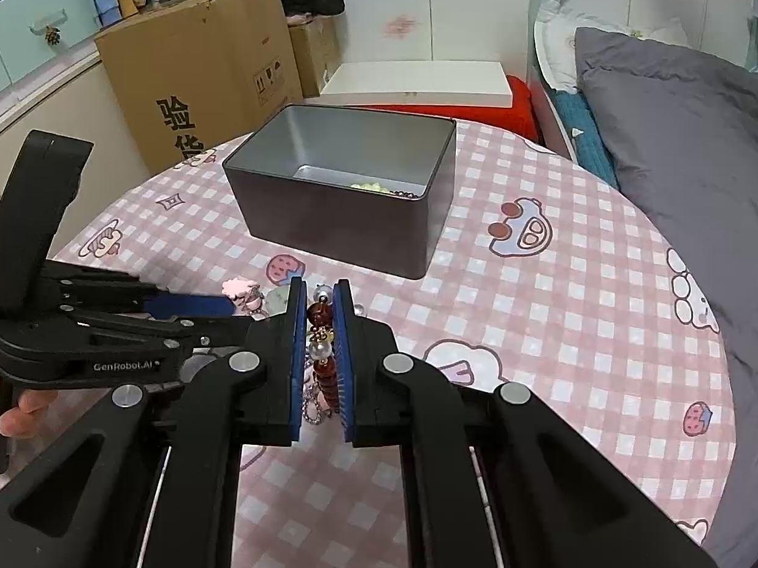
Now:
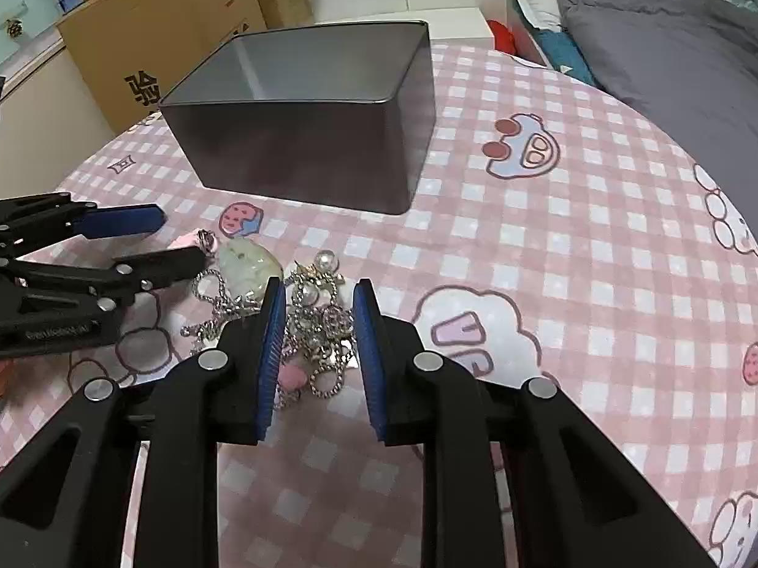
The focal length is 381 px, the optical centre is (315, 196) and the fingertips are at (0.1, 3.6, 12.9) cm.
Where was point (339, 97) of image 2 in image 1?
[380, 189]
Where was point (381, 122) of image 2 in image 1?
[411, 209]
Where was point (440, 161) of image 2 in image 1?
[452, 236]
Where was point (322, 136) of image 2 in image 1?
[363, 214]
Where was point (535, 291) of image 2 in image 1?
[515, 349]
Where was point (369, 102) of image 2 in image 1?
[405, 198]
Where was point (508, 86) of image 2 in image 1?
[517, 170]
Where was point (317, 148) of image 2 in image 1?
[358, 222]
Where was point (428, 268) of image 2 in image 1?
[435, 324]
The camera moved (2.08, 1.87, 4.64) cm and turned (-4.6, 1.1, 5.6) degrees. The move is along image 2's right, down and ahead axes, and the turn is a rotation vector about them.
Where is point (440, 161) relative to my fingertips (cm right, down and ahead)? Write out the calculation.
Same point in image 1: (452, 236)
Lens distortion: too large to triangulate
Estimated depth ≈ 21.1 cm
Right of the camera ≈ 7.2 cm
Down from the camera ≈ -2.0 cm
From the fingertips = (right, down, depth) - fingertips = (7.2, -2.0, 21.1) - (0.1, 3.6, 12.9) = (7.1, -5.6, 8.2) cm
If I closed now, would that point be between the fingertips? no
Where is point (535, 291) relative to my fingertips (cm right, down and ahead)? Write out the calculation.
Same point in image 1: (515, 349)
Lens distortion: too large to triangulate
Estimated depth ≈ 14.0 cm
Right of the camera ≈ 9.4 cm
Down from the camera ≈ 4.1 cm
From the fingertips = (right, down, depth) - fingertips = (9.4, 4.1, 14.0) - (0.1, 3.6, 12.9) = (9.3, 0.5, 1.1) cm
If I closed now, would that point be between the fingertips? no
